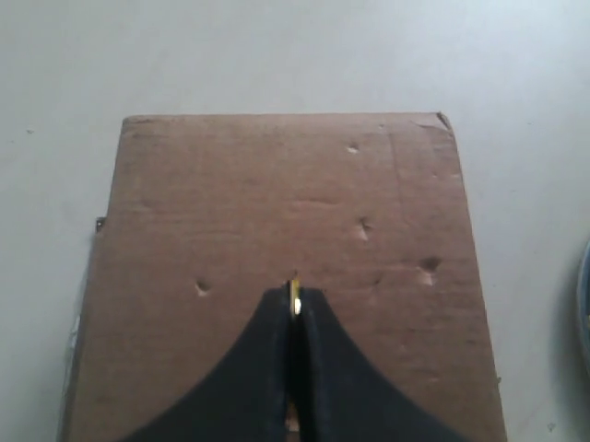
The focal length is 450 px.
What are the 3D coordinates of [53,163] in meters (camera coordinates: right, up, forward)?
(-0.159, 0.025, 0.303)

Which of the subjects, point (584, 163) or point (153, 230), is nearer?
point (153, 230)

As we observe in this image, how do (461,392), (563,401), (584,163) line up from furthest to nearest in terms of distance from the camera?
(584,163) > (563,401) > (461,392)

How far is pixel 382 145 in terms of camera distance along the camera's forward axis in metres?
0.179

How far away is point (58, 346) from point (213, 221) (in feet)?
0.500

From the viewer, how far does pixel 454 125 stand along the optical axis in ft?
0.996

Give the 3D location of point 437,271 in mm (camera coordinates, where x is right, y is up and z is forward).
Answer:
(50, -25, 159)

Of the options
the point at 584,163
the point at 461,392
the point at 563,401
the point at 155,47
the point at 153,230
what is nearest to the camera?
the point at 461,392

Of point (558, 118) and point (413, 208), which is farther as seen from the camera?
point (558, 118)

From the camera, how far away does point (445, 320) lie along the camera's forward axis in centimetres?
15.2

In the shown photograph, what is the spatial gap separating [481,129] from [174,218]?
221mm

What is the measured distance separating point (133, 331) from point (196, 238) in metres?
0.038

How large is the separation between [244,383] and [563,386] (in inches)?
9.20

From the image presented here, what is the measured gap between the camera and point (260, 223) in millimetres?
168

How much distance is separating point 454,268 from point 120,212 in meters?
0.124

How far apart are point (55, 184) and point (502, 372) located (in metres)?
0.289

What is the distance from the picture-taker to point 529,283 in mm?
261

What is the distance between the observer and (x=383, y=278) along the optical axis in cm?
15.8

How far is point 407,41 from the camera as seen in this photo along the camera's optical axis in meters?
0.332

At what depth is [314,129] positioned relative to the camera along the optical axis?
18.3 centimetres

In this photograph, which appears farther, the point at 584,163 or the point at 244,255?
the point at 584,163

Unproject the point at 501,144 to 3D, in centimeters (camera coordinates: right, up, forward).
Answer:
(13.5, 3.7, 29.7)

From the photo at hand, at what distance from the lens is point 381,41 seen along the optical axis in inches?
13.11
